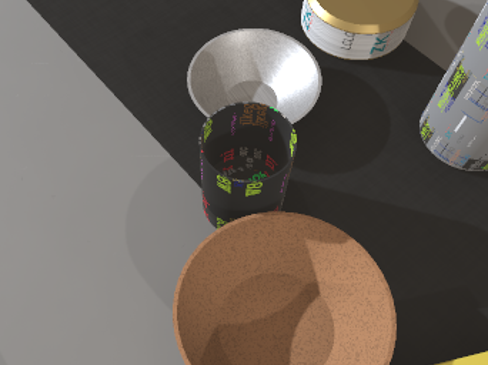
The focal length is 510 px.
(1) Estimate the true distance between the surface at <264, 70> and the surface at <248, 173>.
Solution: roughly 8.9 centimetres
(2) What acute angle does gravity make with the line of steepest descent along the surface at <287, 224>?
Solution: roughly 25 degrees
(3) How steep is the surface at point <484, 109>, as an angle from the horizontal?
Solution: roughly 90 degrees
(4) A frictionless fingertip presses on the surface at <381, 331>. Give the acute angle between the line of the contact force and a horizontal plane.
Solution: roughly 26 degrees
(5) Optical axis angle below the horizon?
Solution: roughly 59 degrees
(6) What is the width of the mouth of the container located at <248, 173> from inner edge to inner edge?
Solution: roughly 5.3 centimetres
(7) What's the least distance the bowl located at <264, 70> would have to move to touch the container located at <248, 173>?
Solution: roughly 1.0 centimetres
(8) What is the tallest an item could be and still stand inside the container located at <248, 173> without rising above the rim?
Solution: roughly 7.0 centimetres
